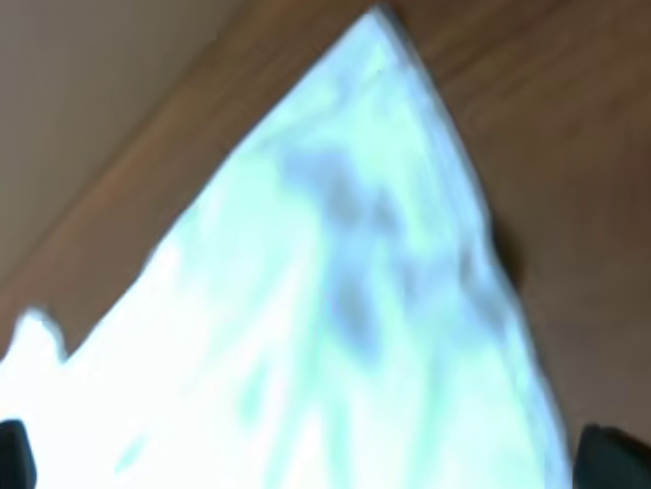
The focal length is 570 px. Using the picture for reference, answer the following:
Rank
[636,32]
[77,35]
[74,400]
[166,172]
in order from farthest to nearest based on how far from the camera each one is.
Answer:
[74,400] → [166,172] → [77,35] → [636,32]

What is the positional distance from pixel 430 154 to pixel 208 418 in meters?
0.207

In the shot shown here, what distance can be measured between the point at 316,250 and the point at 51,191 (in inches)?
9.53

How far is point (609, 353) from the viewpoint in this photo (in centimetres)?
20.9

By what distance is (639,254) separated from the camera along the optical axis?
0.673 ft

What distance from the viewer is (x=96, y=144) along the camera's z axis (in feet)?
1.290

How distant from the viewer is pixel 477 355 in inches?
9.48

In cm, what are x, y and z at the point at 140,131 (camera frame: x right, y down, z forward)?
(-13.2, -8.0, 40.0)

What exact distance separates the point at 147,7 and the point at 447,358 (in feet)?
0.791

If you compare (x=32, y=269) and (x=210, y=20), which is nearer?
(x=210, y=20)

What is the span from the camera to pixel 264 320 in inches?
12.55

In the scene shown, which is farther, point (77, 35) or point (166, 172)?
point (166, 172)

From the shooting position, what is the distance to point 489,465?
0.234 meters

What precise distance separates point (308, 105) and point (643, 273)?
0.182 meters

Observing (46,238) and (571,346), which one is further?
(46,238)

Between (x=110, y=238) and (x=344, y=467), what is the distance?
0.251m

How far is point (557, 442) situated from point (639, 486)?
154 mm

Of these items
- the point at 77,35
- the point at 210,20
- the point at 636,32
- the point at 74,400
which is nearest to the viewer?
the point at 636,32

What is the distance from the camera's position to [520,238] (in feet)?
0.761

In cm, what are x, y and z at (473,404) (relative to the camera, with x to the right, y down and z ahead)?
(6.2, 6.7, 24.0)

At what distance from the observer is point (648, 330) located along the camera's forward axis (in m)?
0.202

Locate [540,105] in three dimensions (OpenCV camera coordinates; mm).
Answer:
(87, -56, 230)

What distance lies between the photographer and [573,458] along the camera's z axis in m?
0.215
